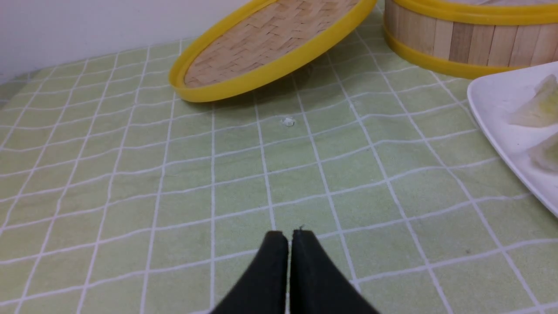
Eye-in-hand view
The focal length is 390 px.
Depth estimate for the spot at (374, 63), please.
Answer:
approximately 45.3 cm
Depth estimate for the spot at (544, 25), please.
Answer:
approximately 34.9 cm
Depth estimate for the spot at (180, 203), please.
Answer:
approximately 33.7 cm
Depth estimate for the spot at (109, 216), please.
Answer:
approximately 33.9 cm
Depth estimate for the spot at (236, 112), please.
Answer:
approximately 42.8 cm
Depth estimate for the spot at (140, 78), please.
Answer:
approximately 52.5 cm
